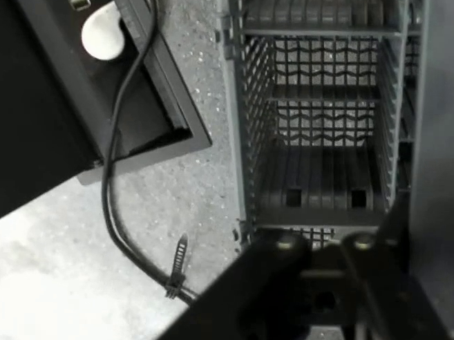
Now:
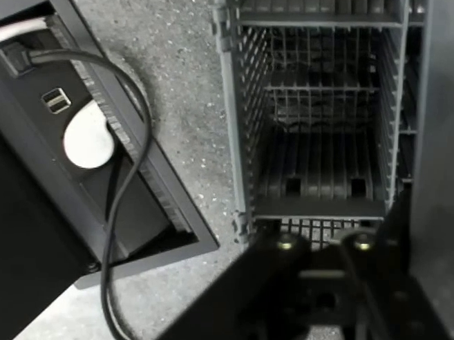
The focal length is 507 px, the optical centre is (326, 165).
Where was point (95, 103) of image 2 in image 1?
[111, 1]
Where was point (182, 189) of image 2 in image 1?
[181, 83]
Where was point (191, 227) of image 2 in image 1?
[188, 123]
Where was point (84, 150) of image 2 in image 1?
[98, 44]
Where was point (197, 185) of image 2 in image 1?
[195, 79]
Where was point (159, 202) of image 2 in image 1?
[160, 99]
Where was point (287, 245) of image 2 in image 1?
on the gripper
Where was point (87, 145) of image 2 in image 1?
[101, 41]
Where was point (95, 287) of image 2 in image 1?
[97, 183]
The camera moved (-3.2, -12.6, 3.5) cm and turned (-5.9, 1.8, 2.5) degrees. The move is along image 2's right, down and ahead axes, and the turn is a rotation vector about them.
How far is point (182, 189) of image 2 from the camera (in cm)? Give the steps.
Same point in image 1: (181, 83)
Lens distortion: small
Without the rotation = (181, 83) rotated by (5.9, -1.8, -2.5) degrees = (155, 34)
Disparity in y = 34 − 189 = -155 px
Pixels from centre = 34 − 165 = -131 px
Depth = (focal length × move down − pixels from centre × move ahead) ÷ disparity = (507 × (-12.6) − (-131) × 3.5) ÷ (-155) = (-6388.2 − (-458.5)) ÷ (-155) = -5929.7 ÷ (-155) = 38.3 cm
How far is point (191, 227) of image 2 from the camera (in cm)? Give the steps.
Same point in image 1: (188, 123)
Lens distortion: small
Without the rotation = (188, 123) rotated by (5.9, -1.8, -2.5) degrees = (166, 76)
Disparity in y = 76 − 227 = -151 px
Pixels from centre = 76 − 165 = -89 px
Depth = (focal length × move down − pixels from centre × move ahead) ÷ disparity = (507 × (-12.6) − (-89) × 3.5) ÷ (-151) = (-6388.2 − (-311.5)) ÷ (-151) = -6076.7 ÷ (-151) = 40.2 cm
